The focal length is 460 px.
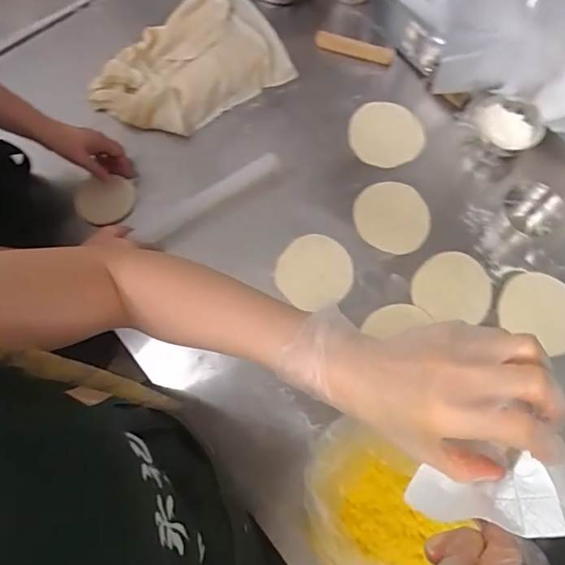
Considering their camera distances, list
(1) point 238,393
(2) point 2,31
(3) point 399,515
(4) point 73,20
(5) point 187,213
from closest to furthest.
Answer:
(3) point 399,515
(1) point 238,393
(5) point 187,213
(4) point 73,20
(2) point 2,31

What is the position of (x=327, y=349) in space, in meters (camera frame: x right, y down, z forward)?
(0.033, 0.047, 0.329)

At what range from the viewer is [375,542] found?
1.874ft

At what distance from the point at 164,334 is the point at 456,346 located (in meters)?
0.233

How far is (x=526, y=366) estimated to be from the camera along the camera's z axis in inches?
10.15

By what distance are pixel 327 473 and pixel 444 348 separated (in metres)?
0.344

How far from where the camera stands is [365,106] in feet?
2.747

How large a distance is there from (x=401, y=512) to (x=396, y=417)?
0.375m

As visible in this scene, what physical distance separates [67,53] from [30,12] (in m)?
0.179

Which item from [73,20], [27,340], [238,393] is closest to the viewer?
[27,340]

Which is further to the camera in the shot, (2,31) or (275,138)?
(2,31)

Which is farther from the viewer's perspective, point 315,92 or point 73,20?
point 73,20

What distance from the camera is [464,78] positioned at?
2.471 feet

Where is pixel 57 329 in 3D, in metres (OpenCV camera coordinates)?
(-0.159, 0.033, 0.345)

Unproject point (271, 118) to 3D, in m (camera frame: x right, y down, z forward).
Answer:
(-0.016, -0.302, 0.846)

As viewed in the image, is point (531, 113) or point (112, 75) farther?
point (112, 75)

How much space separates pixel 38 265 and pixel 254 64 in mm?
661

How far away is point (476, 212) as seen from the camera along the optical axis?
751 millimetres

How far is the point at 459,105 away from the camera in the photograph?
2.664 ft

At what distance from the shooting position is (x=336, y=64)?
87.4 cm

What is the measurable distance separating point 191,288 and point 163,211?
0.450 m

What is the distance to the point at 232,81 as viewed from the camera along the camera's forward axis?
86.3cm

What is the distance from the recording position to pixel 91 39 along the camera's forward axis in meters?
0.966
